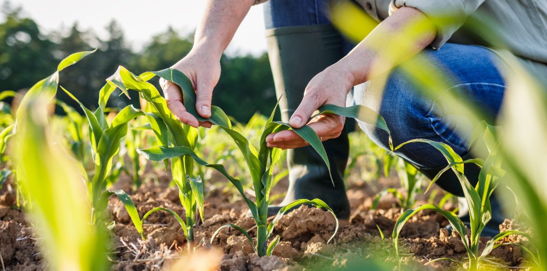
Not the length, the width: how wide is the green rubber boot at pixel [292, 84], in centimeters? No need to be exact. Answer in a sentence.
To fit around the green rubber boot at pixel [292, 84], the fingers should spread 13 centimeters.
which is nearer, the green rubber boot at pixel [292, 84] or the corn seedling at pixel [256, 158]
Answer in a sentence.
Looking at the green rubber boot at pixel [292, 84] and the corn seedling at pixel [256, 158], what sits nearer the lens is the corn seedling.
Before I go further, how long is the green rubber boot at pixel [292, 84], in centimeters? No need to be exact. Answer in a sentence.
The estimate for the length of the green rubber boot at pixel [292, 84] is 40 centimeters.
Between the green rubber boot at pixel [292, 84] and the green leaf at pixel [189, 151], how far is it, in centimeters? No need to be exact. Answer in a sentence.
The vector from the green leaf at pixel [189, 151] to the green rubber boot at pixel [292, 84] has a length of 44 centimeters.
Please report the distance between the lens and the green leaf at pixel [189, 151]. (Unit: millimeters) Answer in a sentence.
The green leaf at pixel [189, 151] has a depth from the camera of 856 millimeters.
